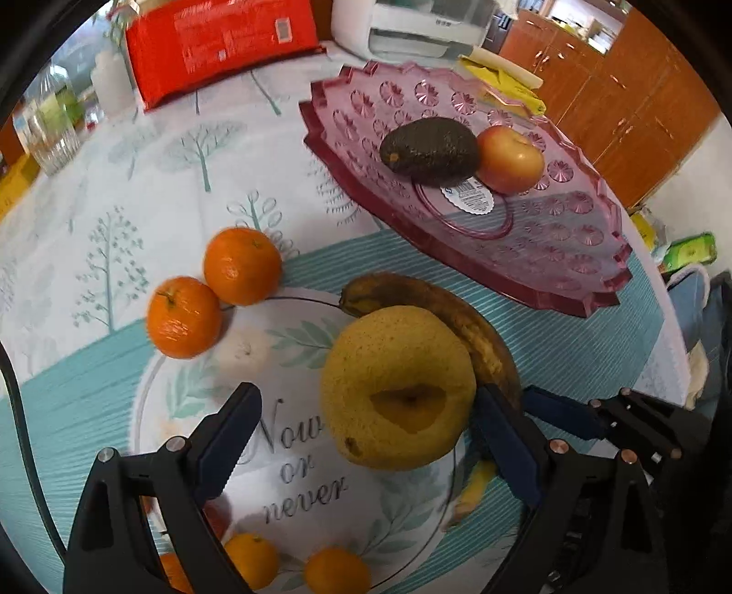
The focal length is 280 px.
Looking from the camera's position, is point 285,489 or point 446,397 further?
point 285,489

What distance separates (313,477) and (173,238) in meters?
0.185

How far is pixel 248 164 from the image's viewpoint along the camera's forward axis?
0.201 meters

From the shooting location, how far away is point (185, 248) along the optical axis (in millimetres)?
166

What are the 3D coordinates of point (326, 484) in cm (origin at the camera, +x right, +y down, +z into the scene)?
(-2.0, 9.4, 13.0)

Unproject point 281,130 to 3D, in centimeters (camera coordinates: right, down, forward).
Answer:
(-8.0, -17.3, 22.3)

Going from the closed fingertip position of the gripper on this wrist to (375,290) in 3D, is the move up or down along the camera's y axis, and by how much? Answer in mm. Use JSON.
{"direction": "up", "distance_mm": 45}

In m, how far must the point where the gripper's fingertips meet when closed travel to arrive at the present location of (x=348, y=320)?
0.046

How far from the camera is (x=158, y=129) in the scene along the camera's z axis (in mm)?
211

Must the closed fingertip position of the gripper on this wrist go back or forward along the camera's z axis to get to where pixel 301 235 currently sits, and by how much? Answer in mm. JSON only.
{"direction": "forward", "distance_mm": 52}

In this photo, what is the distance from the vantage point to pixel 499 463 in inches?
3.17

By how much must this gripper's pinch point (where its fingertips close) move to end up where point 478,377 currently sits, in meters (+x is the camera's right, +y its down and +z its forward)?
(0.058, -0.001, 0.001)

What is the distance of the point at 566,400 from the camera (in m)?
0.118

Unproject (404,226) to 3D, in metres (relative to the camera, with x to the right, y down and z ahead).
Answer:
(0.016, -0.034, 0.111)

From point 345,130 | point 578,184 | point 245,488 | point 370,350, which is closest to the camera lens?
point 370,350

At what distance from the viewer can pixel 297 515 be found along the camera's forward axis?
4.74 inches

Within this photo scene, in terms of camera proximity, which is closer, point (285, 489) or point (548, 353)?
point (285, 489)

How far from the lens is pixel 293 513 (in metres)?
0.120

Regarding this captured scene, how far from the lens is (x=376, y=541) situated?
0.120m

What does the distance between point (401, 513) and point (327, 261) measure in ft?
0.528

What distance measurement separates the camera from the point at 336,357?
0.106 metres

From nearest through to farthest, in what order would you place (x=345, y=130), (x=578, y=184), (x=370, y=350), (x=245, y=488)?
(x=370, y=350) < (x=245, y=488) < (x=345, y=130) < (x=578, y=184)

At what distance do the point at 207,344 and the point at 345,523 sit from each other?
0.405ft

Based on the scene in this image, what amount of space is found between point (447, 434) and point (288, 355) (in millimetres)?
95

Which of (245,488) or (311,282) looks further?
(311,282)

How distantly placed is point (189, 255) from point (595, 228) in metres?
0.322

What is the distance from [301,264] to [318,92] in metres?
0.122
